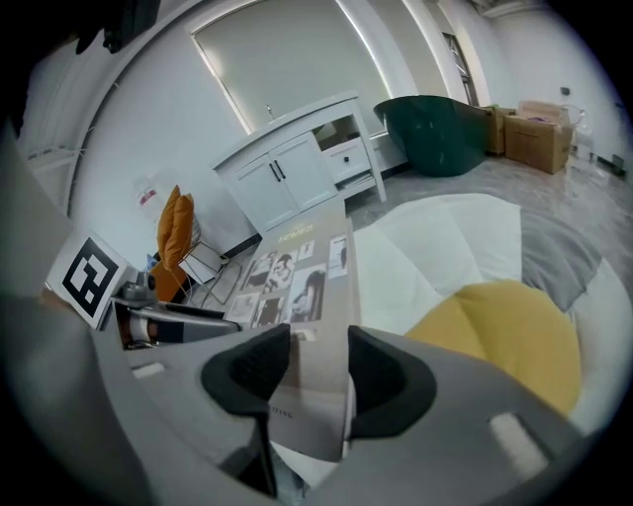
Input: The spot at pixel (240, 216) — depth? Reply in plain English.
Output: It's 1.384 meters away.
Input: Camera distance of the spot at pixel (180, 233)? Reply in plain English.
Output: About 0.732 meters.
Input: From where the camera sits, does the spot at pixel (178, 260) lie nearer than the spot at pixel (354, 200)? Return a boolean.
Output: True
